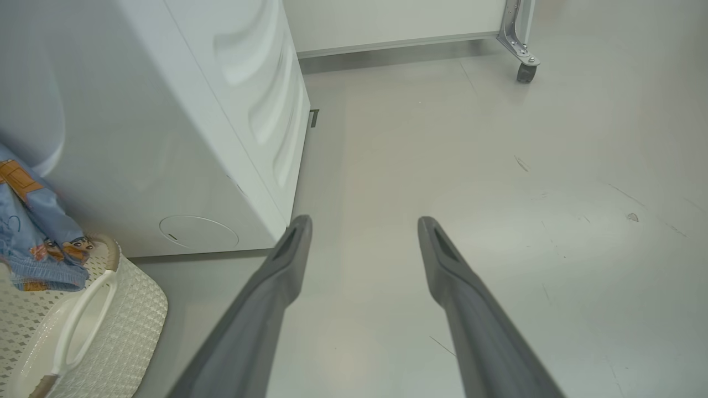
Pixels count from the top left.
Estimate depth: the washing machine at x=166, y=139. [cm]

about 27.8 centimetres

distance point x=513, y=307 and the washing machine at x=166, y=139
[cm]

about 49.4 centimetres

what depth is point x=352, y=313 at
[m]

about 0.407 metres

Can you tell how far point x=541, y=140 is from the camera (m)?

about 0.596 metres

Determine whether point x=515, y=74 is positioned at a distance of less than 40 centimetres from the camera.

nope

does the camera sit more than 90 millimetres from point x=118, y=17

yep

